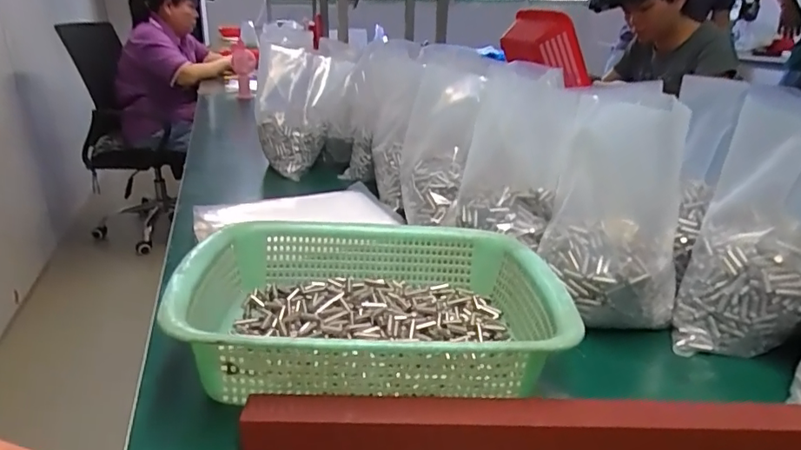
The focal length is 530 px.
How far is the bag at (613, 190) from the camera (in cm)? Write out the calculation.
Edges: (621, 84), (601, 327)
Actual span ≈ 22.4 cm
Span in the image = √((621 − 601)² + (327 − 84)²) = 244 px
Depth = focal length × actual span ÷ span in the image = 530 × 22.4 ÷ 244 = 48.7 cm
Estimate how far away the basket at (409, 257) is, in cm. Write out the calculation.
Edges: (158, 318), (575, 305)
Actual span ≈ 34.8 cm
Span in the image = √((575 − 158)² + (318 − 305)²) = 417 px
Depth = focal length × actual span ÷ span in the image = 530 × 34.8 ÷ 417 = 44.2 cm
